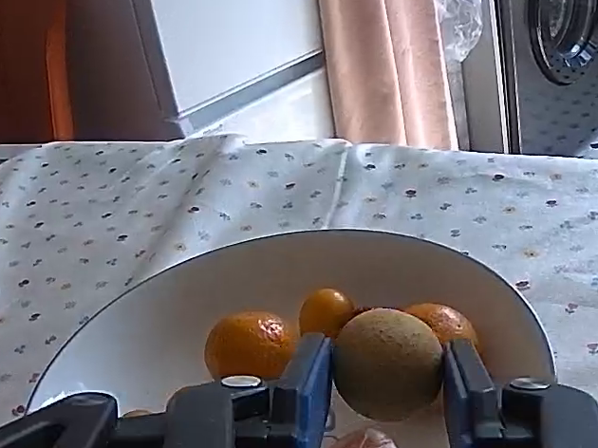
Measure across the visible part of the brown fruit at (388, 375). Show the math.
Real size ≈ 2.1 cm
Endpoints: (388, 308), (388, 421)
Size in pixels = 421 - 308 = 113 px
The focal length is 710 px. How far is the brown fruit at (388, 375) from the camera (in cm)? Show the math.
Depth = focal length · real size / size in pixels = 710 · 2.1 / 113 = 13.2 cm
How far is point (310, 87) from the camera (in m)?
1.260
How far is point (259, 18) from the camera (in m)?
1.152
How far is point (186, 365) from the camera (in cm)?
30.5
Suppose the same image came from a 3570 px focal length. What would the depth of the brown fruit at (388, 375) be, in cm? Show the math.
Depth = focal length · real size / size in pixels = 3570 · 2.1 / 113 = 66.3 cm
